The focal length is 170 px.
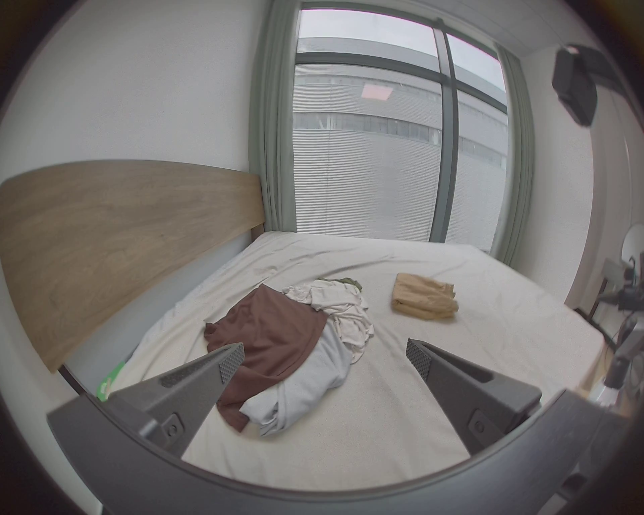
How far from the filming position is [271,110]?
102.6 centimetres

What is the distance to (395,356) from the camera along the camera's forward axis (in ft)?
1.247

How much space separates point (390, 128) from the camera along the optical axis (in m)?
1.204

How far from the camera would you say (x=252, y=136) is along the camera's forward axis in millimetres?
1130

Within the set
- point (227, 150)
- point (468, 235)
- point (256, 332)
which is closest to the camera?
point (256, 332)

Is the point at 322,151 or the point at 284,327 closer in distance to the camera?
the point at 284,327

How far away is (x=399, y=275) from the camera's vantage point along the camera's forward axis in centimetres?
71.9

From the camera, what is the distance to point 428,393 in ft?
0.893

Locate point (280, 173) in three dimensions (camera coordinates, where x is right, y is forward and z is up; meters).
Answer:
(-0.312, 1.239, 0.653)

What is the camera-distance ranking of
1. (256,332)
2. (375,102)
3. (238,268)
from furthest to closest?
(375,102) > (238,268) > (256,332)

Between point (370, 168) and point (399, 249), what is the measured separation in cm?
73.9

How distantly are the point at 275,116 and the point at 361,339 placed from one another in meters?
1.499

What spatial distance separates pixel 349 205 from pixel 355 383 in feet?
4.456

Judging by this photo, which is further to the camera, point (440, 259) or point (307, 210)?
point (307, 210)

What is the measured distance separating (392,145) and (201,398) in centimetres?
171.2

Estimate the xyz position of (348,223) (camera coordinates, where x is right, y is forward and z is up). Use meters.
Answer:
(0.243, 1.506, 0.304)

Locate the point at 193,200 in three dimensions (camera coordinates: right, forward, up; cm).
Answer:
(-53.2, 60.0, 23.8)

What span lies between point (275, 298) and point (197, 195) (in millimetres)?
571

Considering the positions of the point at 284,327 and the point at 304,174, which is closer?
the point at 284,327

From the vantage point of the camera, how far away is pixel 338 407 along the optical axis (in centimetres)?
26.5

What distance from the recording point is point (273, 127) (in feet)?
3.584

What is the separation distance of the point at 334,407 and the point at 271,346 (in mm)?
182

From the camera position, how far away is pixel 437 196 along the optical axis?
1.398 meters
